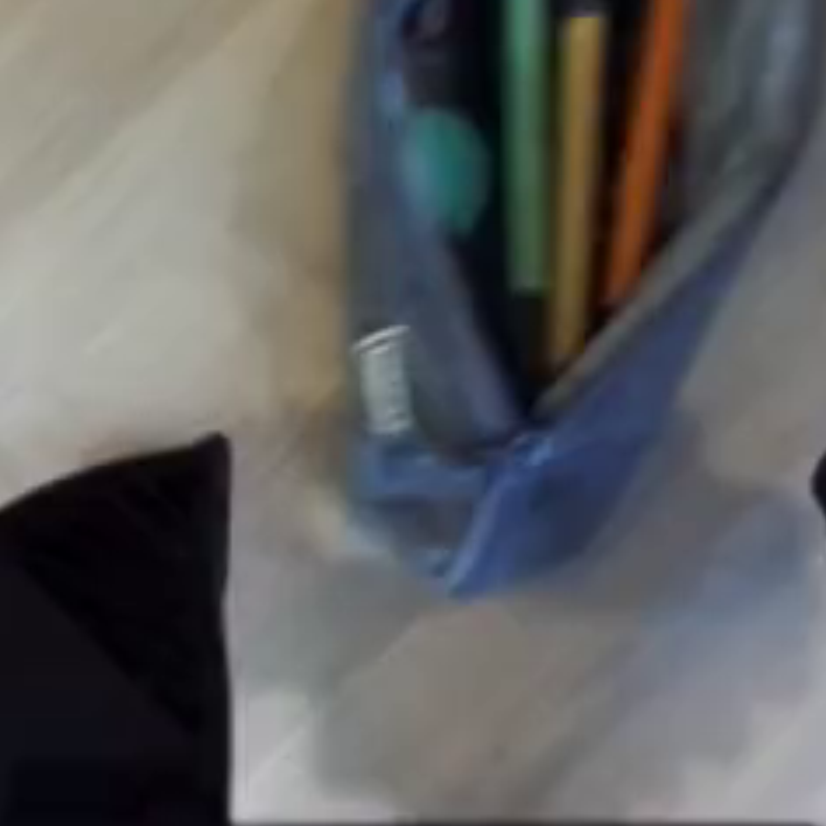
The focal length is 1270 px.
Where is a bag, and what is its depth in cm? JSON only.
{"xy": [484, 470], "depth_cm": 33.1}
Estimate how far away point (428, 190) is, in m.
0.339
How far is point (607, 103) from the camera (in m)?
0.387
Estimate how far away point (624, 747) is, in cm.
39.4
